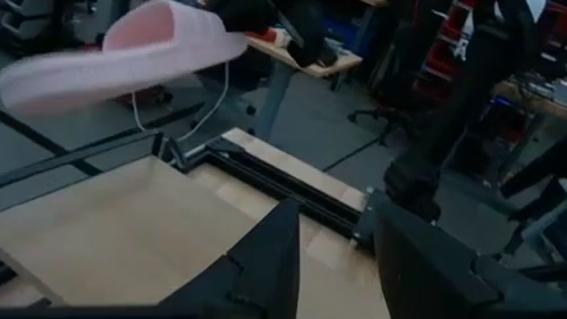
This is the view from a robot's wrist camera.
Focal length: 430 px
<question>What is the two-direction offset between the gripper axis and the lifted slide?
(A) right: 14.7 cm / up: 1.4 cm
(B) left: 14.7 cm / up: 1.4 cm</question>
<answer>B</answer>
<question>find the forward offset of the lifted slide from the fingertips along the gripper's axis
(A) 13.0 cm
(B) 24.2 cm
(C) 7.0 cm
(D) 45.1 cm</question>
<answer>B</answer>
